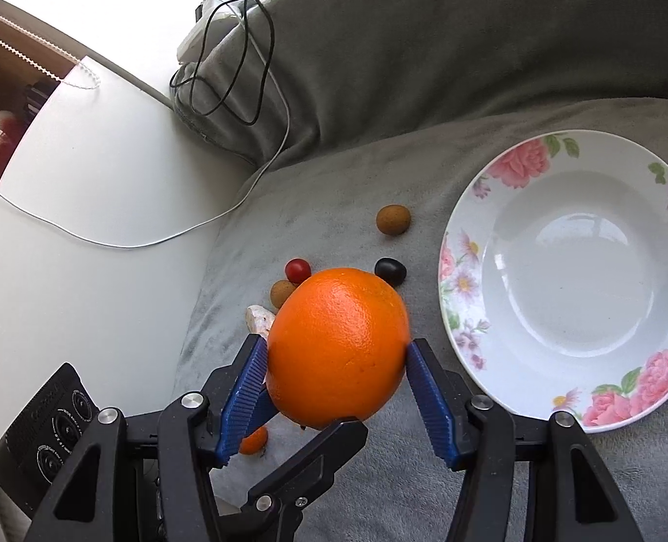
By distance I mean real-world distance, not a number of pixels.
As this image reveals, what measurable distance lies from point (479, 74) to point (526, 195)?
5.45 inches

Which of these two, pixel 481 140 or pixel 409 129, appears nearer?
pixel 481 140

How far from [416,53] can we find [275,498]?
12.73 inches

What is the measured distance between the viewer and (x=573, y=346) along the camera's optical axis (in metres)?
0.12

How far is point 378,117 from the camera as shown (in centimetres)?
31.2

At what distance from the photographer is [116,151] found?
336mm

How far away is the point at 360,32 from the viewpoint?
0.685 ft

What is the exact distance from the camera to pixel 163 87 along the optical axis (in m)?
0.36

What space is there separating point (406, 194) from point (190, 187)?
14.00 inches

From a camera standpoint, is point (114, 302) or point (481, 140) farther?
point (114, 302)

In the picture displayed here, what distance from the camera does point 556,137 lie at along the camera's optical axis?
0.14 metres

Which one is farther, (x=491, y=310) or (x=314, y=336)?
(x=491, y=310)

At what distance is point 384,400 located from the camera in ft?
0.37

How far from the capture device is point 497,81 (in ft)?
0.67

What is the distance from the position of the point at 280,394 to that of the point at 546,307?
0.499 feet

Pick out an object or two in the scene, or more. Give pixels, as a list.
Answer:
- floral plate (576, 408)

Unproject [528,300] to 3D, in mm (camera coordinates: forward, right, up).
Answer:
(152, 116, -18)

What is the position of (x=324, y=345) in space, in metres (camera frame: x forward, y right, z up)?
(0.108, -0.003, -0.027)
